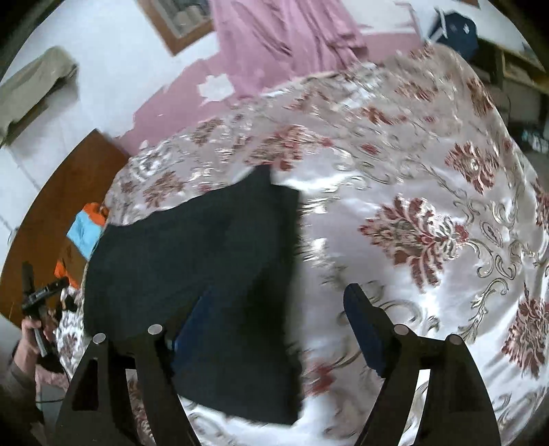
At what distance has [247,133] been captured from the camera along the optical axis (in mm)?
657

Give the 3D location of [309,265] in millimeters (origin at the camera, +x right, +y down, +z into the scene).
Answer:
(40, 41, 244)

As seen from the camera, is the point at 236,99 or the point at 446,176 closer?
the point at 446,176

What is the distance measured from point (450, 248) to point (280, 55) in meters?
0.99

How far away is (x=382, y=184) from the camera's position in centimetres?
30.1

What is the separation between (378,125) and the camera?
40.1cm

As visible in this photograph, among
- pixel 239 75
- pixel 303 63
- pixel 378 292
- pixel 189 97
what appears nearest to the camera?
pixel 378 292

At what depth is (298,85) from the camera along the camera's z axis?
753 millimetres

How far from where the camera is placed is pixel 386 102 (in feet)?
1.59

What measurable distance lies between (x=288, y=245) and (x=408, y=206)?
0.20 m

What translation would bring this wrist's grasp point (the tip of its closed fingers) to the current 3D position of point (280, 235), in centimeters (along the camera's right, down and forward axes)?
(0.5, -3.1, 11.7)

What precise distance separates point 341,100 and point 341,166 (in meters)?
0.40

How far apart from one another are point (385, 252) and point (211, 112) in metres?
1.21

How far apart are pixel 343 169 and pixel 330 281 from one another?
188 millimetres

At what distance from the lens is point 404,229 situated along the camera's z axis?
25.8 centimetres

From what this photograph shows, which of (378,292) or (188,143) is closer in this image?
(378,292)

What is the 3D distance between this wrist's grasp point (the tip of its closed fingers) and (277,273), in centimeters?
9.8

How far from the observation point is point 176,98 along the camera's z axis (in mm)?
978

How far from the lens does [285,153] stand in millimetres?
360

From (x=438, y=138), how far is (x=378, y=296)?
43.2cm

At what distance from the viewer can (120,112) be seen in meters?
1.02

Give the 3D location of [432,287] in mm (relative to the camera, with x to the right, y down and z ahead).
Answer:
(202, 73, 207)

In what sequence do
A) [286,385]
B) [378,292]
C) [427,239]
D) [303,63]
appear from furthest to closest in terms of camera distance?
[303,63] > [427,239] > [378,292] > [286,385]

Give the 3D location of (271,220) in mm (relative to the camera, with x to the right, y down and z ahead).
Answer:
(-5, -13, 255)

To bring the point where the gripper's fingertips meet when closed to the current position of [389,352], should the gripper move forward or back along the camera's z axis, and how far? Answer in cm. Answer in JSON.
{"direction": "back", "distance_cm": 7.1}

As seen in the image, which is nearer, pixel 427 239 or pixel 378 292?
pixel 378 292

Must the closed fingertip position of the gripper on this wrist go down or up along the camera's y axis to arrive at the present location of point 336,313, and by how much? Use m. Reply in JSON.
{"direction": "down", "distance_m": 0.052}
